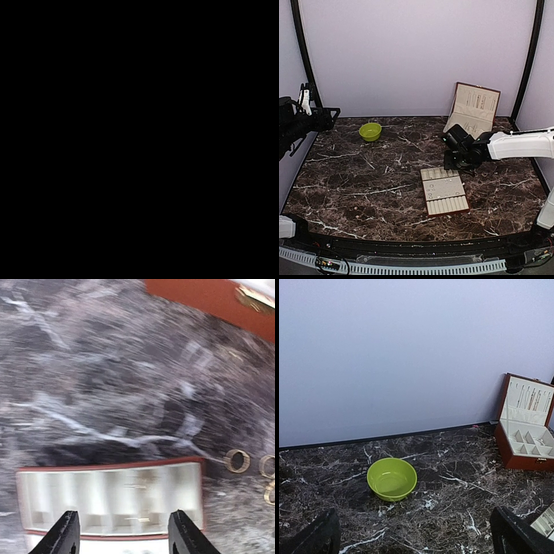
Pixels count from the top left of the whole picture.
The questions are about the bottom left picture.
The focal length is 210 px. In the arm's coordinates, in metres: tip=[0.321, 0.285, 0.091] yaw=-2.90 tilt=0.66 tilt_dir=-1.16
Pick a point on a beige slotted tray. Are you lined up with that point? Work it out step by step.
Beige slotted tray: pixel (111, 468)
Going straight down, the gripper lands at: (135, 496)
Error right in the picture ≈ -0.019 m
Error up in the picture ≈ 0.022 m
Picture right, in the arm's axes = (cos(yaw), sin(yaw)) = (cos(-2.90), sin(-2.90)) = (-0.971, -0.239)
Picture up, in the arm's axes = (-sin(yaw), cos(yaw)) = (0.239, -0.971)
Move = error right * picture right + error up * picture up = -0.019 * (-0.971, -0.239) + 0.022 * (0.239, -0.971) = (0.024, -0.017) m
Goal = tip + move = (0.321, 0.285) + (0.024, -0.017) = (0.345, 0.268) m
Distance to move = sqrt(0.024^2 + (-0.017)^2) = 0.029 m
Lined up (within 0.02 m)? 0.029 >= 0.02, so no
